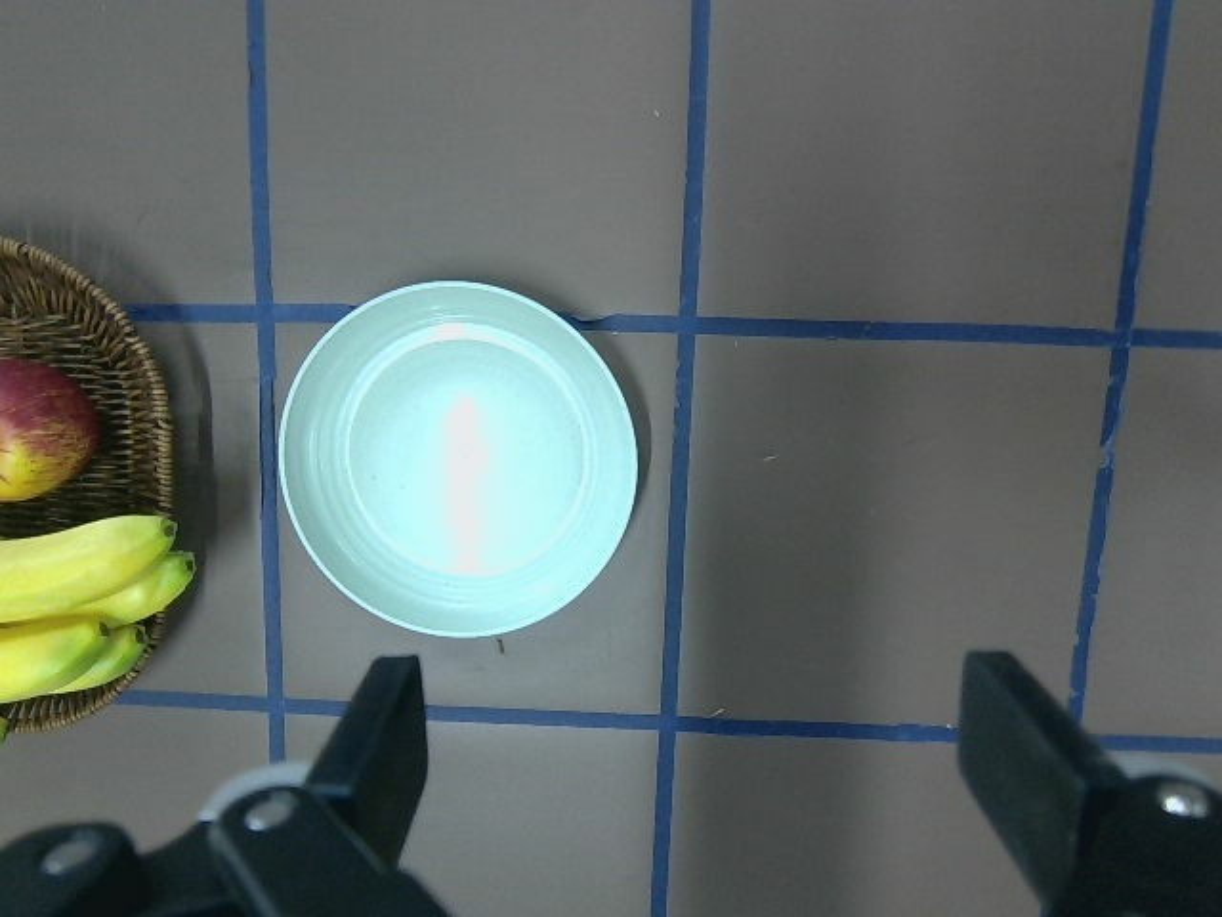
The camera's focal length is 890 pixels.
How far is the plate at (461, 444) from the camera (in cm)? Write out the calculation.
Actual span ≈ 19.8 cm
Edge pixels: (279, 458), (636, 458)
Apparent span = 636 − 279 = 357 px
Distance = focal length × actual span / apparent span = 890 × 19.8 / 357 = 49.4 cm
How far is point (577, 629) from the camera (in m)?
0.530
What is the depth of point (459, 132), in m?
0.486
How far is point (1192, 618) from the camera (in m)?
0.518
